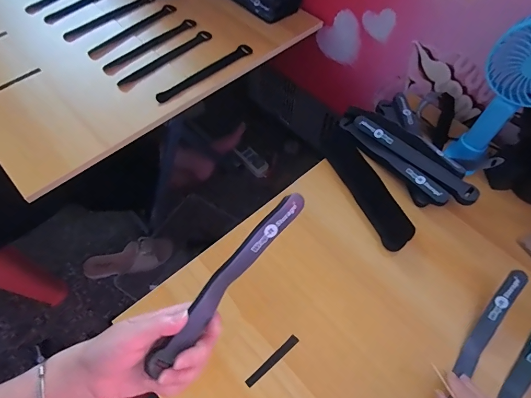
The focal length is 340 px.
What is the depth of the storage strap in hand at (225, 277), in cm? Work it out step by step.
Edges: (299, 194), (149, 375)
True size ≈ 20.9 cm
Size in pixels = √((299 − 149)² + (375 − 194)²) = 235 px
Depth = focal length × true size ÷ size in pixels = 340 × 20.9 ÷ 235 = 30.2 cm
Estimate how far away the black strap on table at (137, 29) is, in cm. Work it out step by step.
Edges: (89, 57), (172, 6)
True size ≈ 18.4 cm
Size in pixels = √((172 − 89)² + (57 − 6)²) = 97 px
Depth = focal length × true size ÷ size in pixels = 340 × 18.4 ÷ 97 = 64.5 cm
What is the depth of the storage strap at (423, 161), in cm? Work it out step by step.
Edges: (353, 121), (476, 201)
True size ≈ 21.3 cm
Size in pixels = √((476 − 353)² + (201 − 121)²) = 147 px
Depth = focal length × true size ÷ size in pixels = 340 × 21.3 ÷ 147 = 49.3 cm
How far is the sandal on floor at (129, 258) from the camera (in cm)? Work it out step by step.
Edges: (85, 276), (172, 242)
True size ≈ 25.0 cm
Size in pixels = √((172 − 85)² + (276 − 242)²) = 93 px
Depth = focal length × true size ÷ size in pixels = 340 × 25.0 ÷ 93 = 91.4 cm
